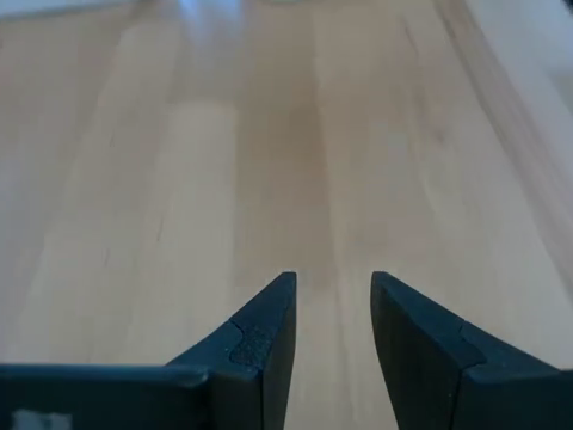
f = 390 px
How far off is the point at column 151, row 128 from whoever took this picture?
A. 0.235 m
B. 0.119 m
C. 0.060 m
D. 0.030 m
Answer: A
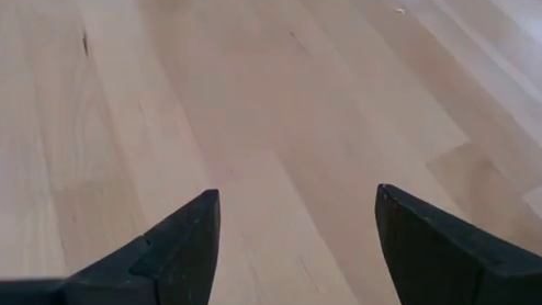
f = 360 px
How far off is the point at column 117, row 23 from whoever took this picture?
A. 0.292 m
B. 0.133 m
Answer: A
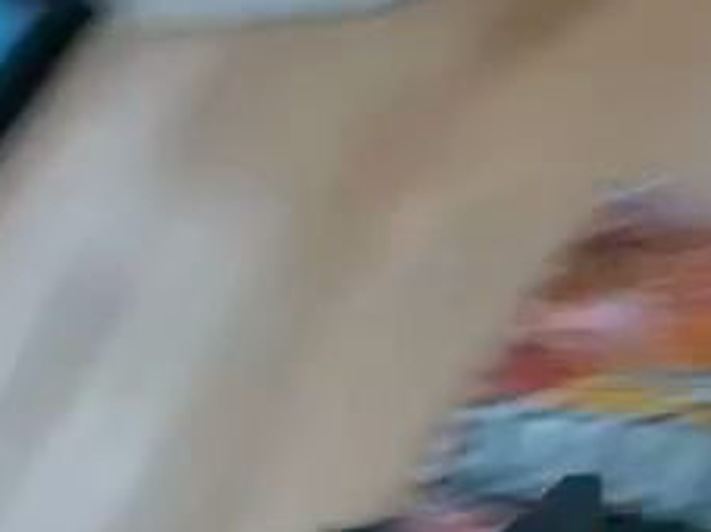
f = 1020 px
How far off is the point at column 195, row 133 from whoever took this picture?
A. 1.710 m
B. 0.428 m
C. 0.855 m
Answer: B
